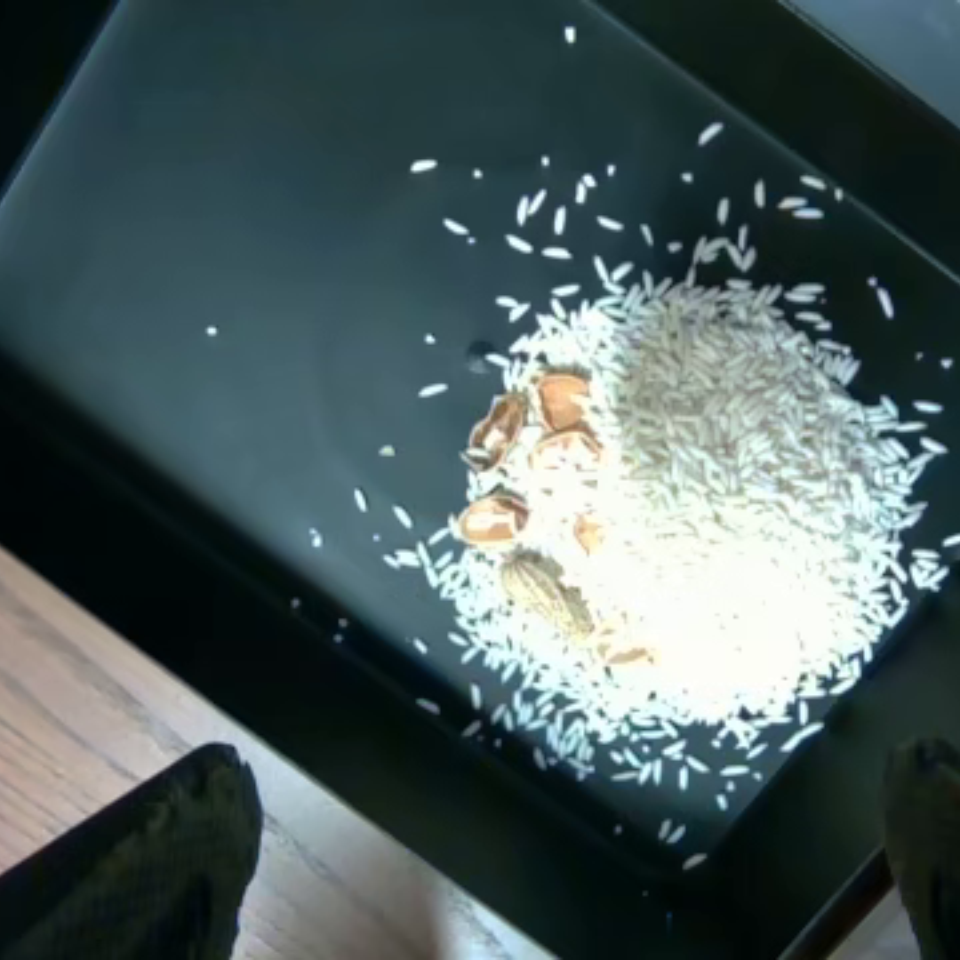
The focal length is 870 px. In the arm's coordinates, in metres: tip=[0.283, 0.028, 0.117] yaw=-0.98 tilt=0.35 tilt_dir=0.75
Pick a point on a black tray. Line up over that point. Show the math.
Black tray: pixel (1, 276)
Spot straight below the gripper: (585, 567)
Offset right in the image ≈ -0.153 m
Offset up in the image ≈ 0.071 m
Image right, in the arm's axes = (cos(yaw), sin(yaw)) = (cos(-0.98), sin(-0.98)) = (0.557, -0.830)
Image up, in the arm's axes = (-sin(yaw), cos(yaw)) = (0.830, 0.557)
Move = offset right * image right + offset up * image up = -0.153 * (0.557, -0.830) + 0.071 * (0.830, 0.557) = (-0.026, 0.167) m
New position = tip + move = (0.283, 0.028) + (-0.026, 0.167) = (0.257, 0.195) m
Length of the move = sqrt((-0.026)^2 + 0.167^2) = 0.169 m
Already lined up (within 0.02 m)? 0.169 >= 0.02, so no
